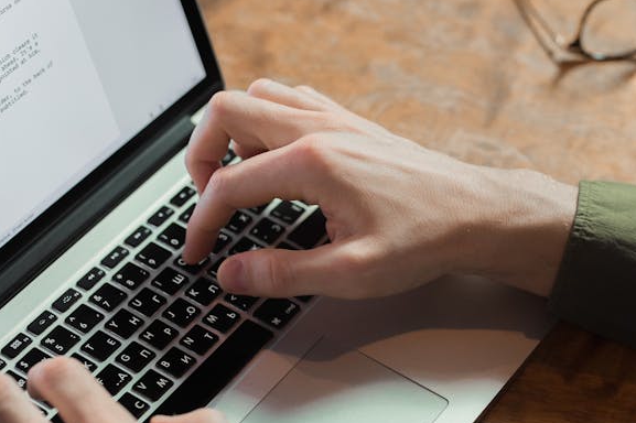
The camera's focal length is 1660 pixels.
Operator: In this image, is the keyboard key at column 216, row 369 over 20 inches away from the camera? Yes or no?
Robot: Yes
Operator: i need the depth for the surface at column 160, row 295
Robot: 84.6 centimeters.
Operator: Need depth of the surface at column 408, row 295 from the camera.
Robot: Maybe 86.9 centimeters.
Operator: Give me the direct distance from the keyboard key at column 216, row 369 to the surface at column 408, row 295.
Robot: Roughly 11.2 centimeters in a straight line.
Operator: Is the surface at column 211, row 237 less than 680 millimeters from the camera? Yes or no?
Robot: No
